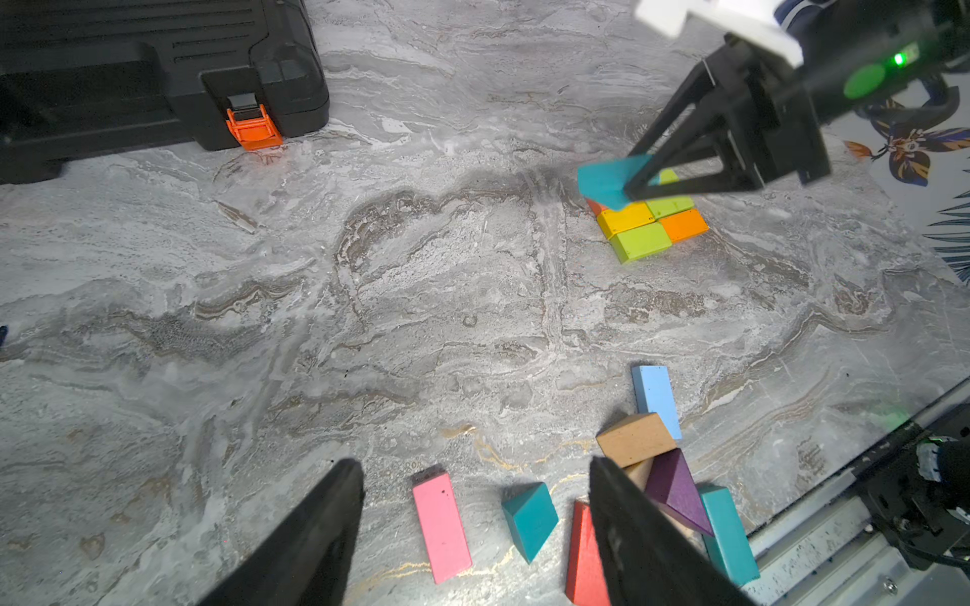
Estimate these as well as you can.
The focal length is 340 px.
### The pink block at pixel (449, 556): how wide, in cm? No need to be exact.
about 3 centimeters

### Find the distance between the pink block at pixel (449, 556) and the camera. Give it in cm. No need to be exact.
about 25 centimeters

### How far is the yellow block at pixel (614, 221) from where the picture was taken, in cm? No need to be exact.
about 37 centimeters

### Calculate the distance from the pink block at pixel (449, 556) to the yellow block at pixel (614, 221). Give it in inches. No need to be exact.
about 13 inches

